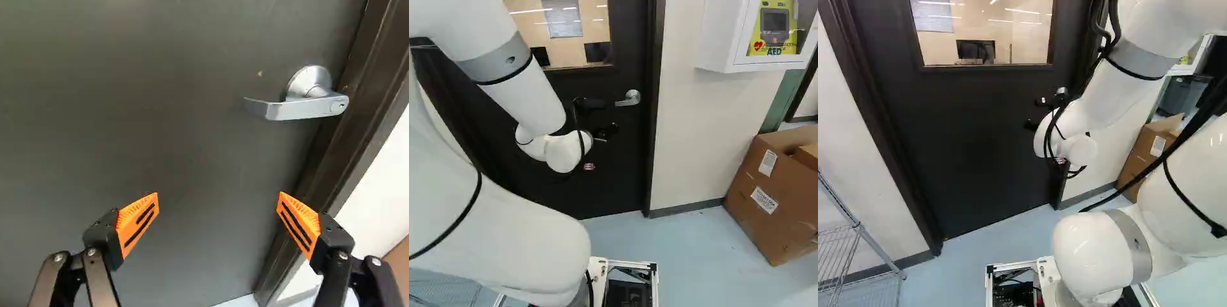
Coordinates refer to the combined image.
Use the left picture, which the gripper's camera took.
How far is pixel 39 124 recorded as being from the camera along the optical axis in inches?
8.69

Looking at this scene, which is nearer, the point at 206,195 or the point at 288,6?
the point at 288,6

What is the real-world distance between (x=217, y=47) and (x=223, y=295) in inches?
36.01

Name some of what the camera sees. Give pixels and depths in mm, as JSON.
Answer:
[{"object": "lever handle", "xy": [299, 111], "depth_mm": 209}, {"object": "door", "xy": [175, 120], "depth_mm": 251}]

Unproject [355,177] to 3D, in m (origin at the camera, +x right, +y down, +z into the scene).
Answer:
(0.286, 0.045, 0.285)

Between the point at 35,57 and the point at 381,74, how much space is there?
0.442 metres

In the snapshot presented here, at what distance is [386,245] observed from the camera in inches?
25.01

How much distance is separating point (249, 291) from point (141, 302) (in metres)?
0.501

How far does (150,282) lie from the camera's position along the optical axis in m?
0.494

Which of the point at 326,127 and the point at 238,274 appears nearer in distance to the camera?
the point at 326,127

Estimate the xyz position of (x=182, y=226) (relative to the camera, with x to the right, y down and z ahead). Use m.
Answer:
(-0.053, 0.177, 0.387)

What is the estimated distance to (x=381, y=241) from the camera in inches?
23.29

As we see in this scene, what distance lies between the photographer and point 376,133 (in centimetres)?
23.6

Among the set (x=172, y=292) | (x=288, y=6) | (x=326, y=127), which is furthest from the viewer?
(x=172, y=292)

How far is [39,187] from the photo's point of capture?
26.8 cm

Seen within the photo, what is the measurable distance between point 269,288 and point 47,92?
33.69 inches

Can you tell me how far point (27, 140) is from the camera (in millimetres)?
229

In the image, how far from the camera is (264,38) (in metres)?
0.219
